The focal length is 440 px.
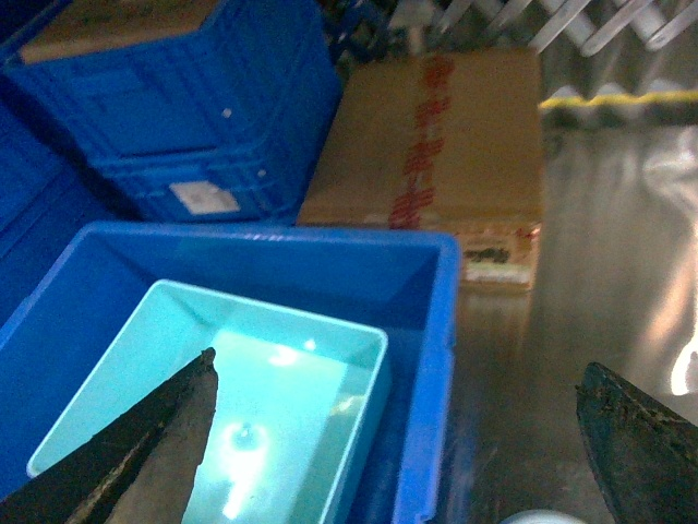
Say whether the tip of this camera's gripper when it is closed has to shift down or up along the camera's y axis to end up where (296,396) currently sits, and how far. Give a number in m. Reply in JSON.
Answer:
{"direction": "down", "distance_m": 0.133}

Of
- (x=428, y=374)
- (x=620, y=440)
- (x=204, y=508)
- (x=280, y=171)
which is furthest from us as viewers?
(x=280, y=171)

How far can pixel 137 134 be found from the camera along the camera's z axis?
2.114ft

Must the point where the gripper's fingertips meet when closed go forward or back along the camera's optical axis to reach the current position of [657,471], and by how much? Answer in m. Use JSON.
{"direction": "back", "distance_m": 0.025}

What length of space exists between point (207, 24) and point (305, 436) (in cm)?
49.8

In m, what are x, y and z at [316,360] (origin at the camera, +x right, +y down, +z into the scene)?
(-0.050, 0.116, 0.551)

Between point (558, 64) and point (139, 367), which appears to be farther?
point (558, 64)

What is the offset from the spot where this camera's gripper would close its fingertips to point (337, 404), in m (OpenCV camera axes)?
(-0.031, 0.136, 0.410)

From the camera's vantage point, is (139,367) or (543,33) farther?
(543,33)

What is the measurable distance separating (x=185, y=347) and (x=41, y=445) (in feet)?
0.632

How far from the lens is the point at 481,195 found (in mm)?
669

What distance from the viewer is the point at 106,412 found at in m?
0.521

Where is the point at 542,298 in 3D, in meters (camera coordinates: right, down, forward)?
(0.304, 0.049, 0.713)

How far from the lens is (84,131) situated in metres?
0.657

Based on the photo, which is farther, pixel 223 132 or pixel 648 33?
pixel 648 33

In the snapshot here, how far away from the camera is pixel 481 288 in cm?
69.0

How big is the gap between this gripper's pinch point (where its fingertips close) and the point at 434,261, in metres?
0.330

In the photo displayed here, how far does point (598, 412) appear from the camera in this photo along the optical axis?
0.298 feet

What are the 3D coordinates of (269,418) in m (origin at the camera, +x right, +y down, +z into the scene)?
(-0.104, 0.180, 0.525)

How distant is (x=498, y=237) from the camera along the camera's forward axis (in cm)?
66.5

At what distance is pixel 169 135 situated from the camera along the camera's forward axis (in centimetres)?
63.4

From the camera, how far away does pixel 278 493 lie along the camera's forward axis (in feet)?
1.551

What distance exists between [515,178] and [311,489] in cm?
52.2

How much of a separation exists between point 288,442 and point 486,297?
1.268 feet

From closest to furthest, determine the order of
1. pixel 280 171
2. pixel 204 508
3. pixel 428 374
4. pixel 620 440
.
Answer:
pixel 620 440 → pixel 428 374 → pixel 204 508 → pixel 280 171

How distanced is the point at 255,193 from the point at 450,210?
0.308 m

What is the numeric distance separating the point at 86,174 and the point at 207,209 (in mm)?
219
